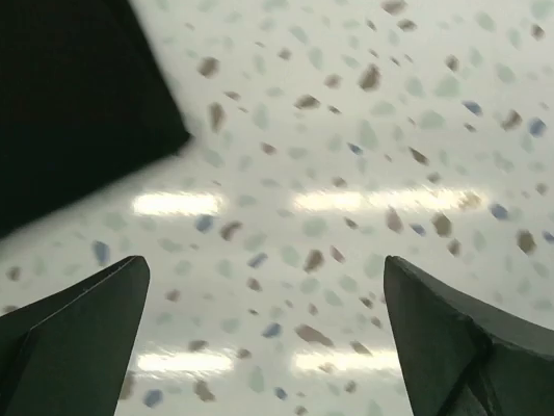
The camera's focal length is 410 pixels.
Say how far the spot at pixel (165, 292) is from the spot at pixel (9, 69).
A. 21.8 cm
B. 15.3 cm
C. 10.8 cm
A.

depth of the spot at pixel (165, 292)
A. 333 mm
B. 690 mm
A.

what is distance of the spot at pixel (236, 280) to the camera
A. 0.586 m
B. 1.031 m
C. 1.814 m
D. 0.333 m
D.

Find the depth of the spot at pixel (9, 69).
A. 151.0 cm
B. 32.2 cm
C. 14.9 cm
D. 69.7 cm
B.

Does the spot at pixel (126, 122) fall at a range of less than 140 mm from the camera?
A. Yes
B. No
B.

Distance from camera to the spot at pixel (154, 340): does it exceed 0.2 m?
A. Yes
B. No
A.

